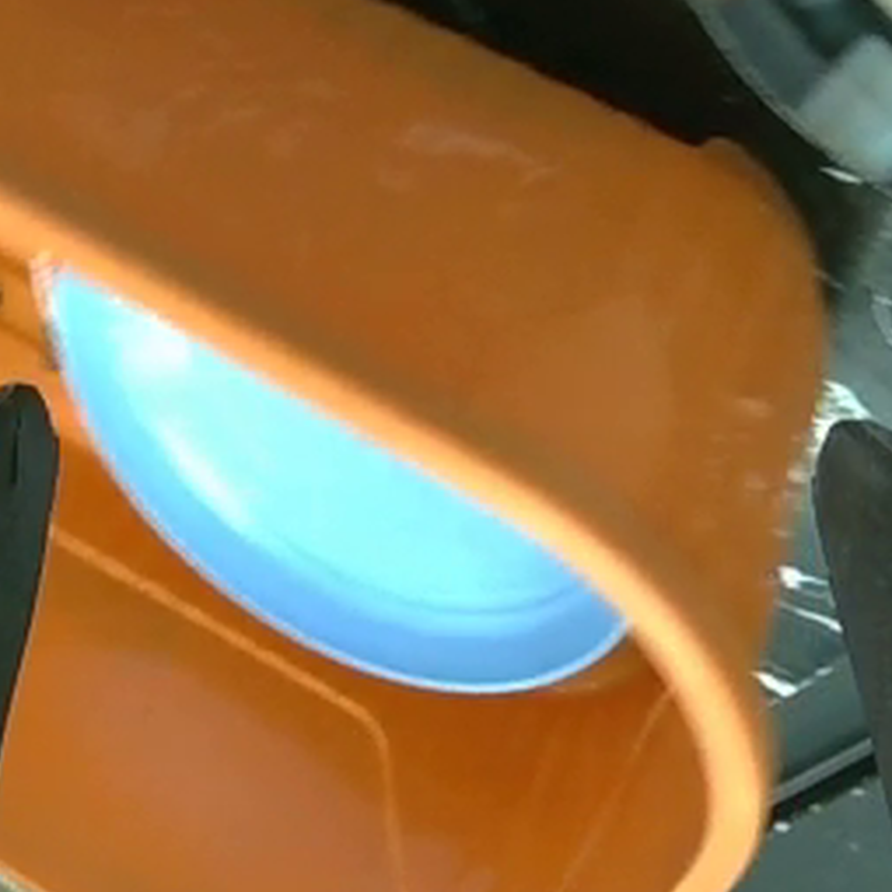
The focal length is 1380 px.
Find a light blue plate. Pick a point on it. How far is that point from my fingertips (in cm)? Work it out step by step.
Where the fingertips would meet: at (420, 453), depth ≈ 14.9 cm
Light blue plate: at (358, 554), depth ≈ 45.4 cm
Forward = object depth - fingertip depth = 45.4 - 14.9 = 30.5 cm
Right of the fingertips ≈ -2.4 cm
Down from the fingertips ≈ 7.3 cm
Straight-line distance = √(forward² + right² + down²) = √(30.5² + (-2.4)² + 7.3²) = 31.5 cm
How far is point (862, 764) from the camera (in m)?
0.49
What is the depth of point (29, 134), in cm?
26.3
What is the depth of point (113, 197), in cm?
25.4
